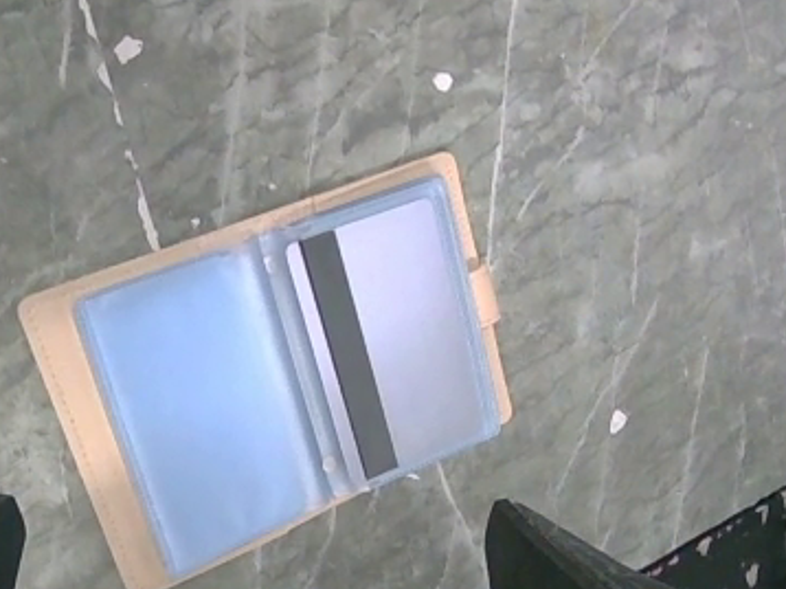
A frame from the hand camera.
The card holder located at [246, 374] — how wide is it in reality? 0.103 metres
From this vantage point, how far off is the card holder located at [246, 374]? 0.276 metres
